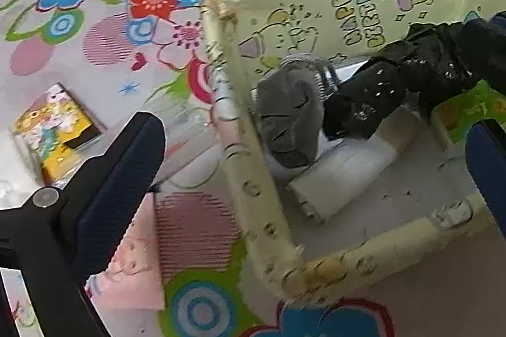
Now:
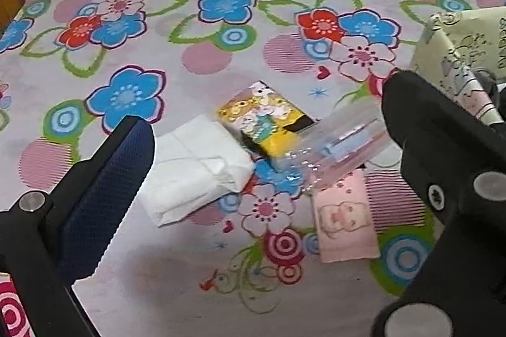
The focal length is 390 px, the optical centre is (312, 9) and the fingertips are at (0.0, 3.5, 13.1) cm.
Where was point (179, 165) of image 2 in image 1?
out of view
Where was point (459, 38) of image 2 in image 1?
[263, 15]
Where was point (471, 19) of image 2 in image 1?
out of view
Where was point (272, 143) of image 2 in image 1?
[51, 164]
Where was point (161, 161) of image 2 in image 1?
out of view
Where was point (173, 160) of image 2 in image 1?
out of view
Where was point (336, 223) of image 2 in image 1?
[116, 263]
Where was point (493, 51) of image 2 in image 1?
[329, 25]
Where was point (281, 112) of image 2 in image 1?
[69, 122]
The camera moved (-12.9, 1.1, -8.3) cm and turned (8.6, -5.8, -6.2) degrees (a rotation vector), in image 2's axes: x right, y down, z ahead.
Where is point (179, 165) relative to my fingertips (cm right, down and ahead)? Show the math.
Same point in image 1: out of view, so can't triangulate
Estimated depth ≈ 25.1 cm
Right of the camera ≈ -9.6 cm
Down from the camera ≈ 11.2 cm
From the fingertips = (right, down, depth) − fingertips = (-9.6, 11.2, 25.1) − (0.0, 3.5, 13.1) = (-9.6, 7.7, 12.0) cm
Would the fingertips close on that exact spot? no
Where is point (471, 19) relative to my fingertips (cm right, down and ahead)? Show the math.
Same point in image 1: out of view, so can't triangulate
Estimated depth ≈ 29.6 cm
Right of the camera ≈ 12.8 cm
Down from the camera ≈ 0.8 cm
From the fingertips = (right, down, depth) − fingertips = (12.8, 0.8, 29.6) − (0.0, 3.5, 13.1) = (12.8, -2.7, 16.5) cm
Would the fingertips close on that exact spot? no
